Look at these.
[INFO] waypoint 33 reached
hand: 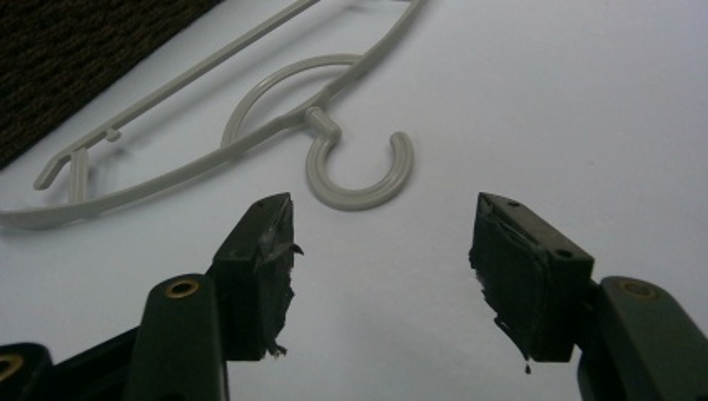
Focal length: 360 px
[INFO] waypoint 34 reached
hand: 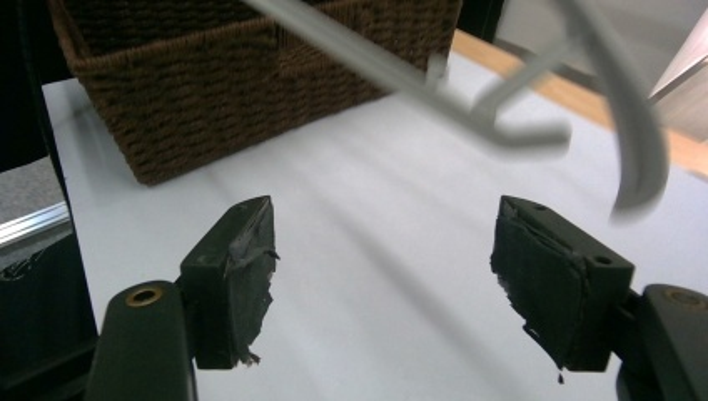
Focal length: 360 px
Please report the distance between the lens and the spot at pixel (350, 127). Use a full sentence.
In camera coordinates, the spot at pixel (350, 127) has a depth of 0.393 m.
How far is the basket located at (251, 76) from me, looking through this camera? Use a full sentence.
Seen from the camera, the basket located at (251, 76) lies at a depth of 0.319 m.
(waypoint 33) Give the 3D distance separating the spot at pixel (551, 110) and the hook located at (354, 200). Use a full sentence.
The segment joining the spot at pixel (551, 110) and the hook located at (354, 200) has a length of 0.132 m.
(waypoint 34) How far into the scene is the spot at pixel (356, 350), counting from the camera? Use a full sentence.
The camera is separated from the spot at pixel (356, 350) by 0.237 m.
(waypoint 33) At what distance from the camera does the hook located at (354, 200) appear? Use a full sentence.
From where the picture was taken, the hook located at (354, 200) is about 0.209 m away.
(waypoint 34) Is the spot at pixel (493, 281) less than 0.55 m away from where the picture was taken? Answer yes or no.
Yes.
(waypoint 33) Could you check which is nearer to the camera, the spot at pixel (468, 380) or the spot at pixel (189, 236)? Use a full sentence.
Measured from the camera, the closer of the spot at pixel (468, 380) and the spot at pixel (189, 236) is the spot at pixel (468, 380).
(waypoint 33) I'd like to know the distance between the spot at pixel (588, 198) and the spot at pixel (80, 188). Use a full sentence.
distance from the spot at pixel (588, 198) to the spot at pixel (80, 188) is roughly 0.323 m
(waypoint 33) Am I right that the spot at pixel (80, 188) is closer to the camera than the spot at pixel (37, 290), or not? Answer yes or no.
No.
